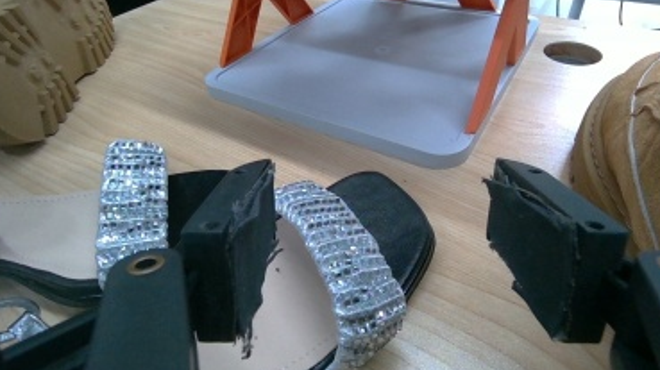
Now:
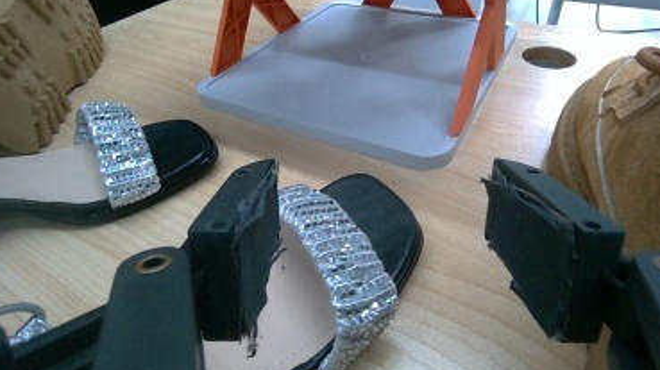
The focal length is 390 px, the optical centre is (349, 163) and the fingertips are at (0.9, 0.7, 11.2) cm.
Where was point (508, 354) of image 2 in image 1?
out of view
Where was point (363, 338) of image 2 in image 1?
[368, 349]
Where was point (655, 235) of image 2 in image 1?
out of view
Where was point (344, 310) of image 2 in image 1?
[347, 318]
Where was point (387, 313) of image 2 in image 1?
[394, 323]
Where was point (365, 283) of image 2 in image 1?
[371, 289]
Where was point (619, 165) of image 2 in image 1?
[659, 169]
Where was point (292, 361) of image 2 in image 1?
out of view
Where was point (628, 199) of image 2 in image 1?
out of view
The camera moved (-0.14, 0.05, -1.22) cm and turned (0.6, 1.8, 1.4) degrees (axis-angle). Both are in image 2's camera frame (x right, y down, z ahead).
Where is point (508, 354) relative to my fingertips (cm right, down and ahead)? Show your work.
Match in image 1: out of view, so can't triangulate
Depth ≈ 17.4 cm
Right of the camera = (x - centre x) · depth / focal length = (508 - 349) · 17.4 / 390 = 7.1 cm
Down from the camera = (y - centre y) · depth / focal length = (354 - 163) · 17.4 / 390 = 8.5 cm
From the fingertips = (right, down, depth) - fingertips = (7.1, 8.5, 17.4) - (0.9, 0.7, 11.2) = (6.2, 7.8, 6.2) cm
Between the fingers? no
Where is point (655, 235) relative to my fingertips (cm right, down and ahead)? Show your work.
Match in image 1: out of view, so can't triangulate
Depth ≈ 11.8 cm
Right of the camera = (x - centre x) · depth / focal length = (655 - 349) · 11.8 / 390 = 9.3 cm
Down from the camera = (y - centre y) · depth / focal length = (235 - 163) · 11.8 / 390 = 2.2 cm
From the fingertips = (right, down, depth) - fingertips = (9.3, 2.2, 11.8) - (0.9, 0.7, 11.2) = (8.4, 1.5, 0.6) cm
Between the fingers? no
